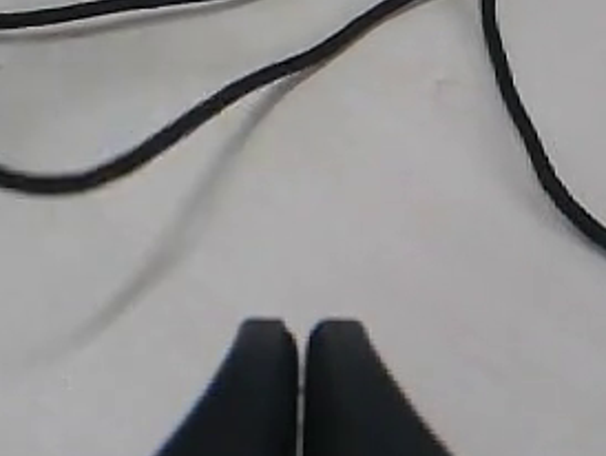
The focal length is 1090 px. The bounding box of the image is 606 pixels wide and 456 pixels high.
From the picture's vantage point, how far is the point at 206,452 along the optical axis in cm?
8.8

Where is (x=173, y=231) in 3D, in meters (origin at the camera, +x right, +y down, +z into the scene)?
(-0.046, 0.001, 0.385)

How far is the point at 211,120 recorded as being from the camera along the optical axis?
0.418 metres

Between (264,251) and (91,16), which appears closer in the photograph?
(264,251)

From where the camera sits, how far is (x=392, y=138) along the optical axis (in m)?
0.423

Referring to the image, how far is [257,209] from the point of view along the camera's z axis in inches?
15.54

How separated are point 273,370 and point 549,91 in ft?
1.205

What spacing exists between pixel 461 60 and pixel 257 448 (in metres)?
0.381

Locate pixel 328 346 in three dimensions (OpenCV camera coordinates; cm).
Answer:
(0.3, 1.2, 11.2)

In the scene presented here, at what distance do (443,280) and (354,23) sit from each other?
0.130m

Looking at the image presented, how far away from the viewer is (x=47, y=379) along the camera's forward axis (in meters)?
0.346

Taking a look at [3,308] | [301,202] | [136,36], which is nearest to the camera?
[3,308]

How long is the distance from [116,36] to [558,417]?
225mm

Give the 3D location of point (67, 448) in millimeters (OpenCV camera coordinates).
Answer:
(-71, 65, 333)

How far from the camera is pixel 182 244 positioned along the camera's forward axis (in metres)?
0.382

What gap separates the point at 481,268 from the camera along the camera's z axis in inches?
15.36

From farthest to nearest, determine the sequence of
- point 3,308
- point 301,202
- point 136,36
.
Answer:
point 136,36
point 301,202
point 3,308

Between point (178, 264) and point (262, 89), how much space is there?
9.1 cm

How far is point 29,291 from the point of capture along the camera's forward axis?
0.364 meters

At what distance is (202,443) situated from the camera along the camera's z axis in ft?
0.294

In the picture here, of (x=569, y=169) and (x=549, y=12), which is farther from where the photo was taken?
(x=549, y=12)

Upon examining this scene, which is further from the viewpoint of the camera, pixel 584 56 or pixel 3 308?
pixel 584 56

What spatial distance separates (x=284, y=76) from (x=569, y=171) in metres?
0.118
